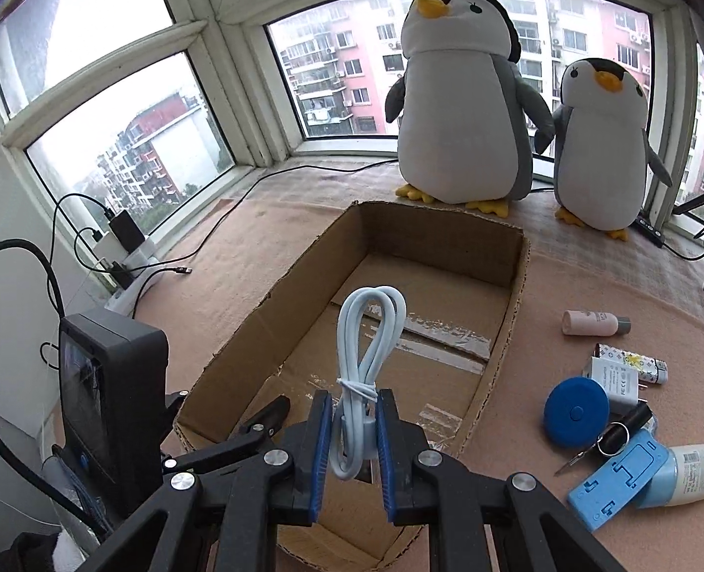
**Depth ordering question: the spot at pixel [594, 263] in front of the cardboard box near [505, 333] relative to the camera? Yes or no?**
No.

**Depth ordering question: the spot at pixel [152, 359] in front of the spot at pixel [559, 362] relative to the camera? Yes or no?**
Yes.

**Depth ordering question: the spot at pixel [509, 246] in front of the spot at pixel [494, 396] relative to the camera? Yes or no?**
No.

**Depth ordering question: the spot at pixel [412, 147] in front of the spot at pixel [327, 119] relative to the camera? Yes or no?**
Yes.

